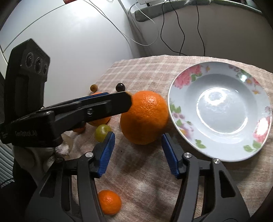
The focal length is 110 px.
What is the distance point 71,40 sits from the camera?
0.928ft

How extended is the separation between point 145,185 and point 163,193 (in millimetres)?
26

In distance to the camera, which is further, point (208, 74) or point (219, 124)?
point (208, 74)

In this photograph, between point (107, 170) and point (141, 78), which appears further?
point (141, 78)

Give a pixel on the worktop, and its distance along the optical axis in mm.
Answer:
[148,179], 112 mm

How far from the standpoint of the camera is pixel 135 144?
154 millimetres

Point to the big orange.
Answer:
[144,118]

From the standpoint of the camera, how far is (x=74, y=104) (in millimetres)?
65

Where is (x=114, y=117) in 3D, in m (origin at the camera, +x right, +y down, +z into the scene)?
(-0.047, 0.021, 0.215)

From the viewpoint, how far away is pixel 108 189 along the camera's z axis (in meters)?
0.12

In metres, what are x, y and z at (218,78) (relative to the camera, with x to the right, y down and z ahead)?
(0.150, -0.054, 0.146)

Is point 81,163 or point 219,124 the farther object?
point 219,124

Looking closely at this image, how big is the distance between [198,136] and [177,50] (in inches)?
20.84

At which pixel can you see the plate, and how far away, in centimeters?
[181,119], 12.2 centimeters

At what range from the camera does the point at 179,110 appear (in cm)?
13.3

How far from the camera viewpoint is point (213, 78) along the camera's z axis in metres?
0.15

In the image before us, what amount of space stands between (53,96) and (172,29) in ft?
1.96

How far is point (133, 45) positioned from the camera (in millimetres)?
546

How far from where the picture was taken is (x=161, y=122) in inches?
4.49

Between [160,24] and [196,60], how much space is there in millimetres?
350
